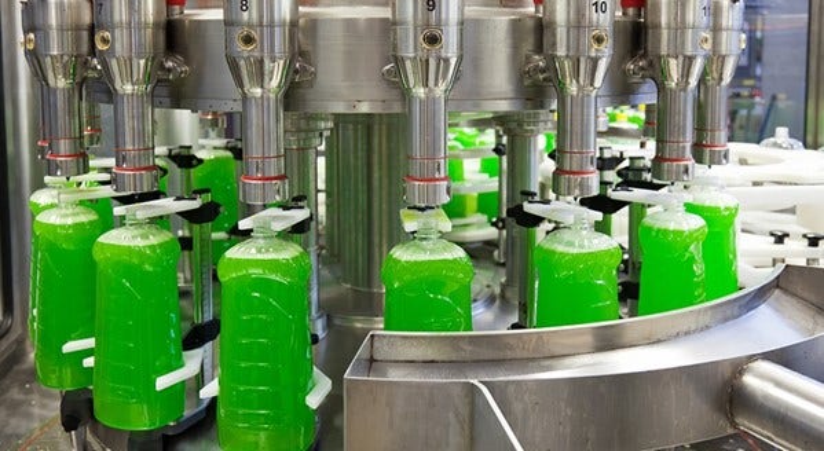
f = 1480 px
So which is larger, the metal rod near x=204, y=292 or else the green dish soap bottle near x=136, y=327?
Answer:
the metal rod
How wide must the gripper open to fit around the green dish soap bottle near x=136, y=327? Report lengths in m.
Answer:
0.09 meters
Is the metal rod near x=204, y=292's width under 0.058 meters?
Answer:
yes
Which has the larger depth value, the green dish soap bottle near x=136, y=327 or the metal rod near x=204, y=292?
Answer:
the metal rod
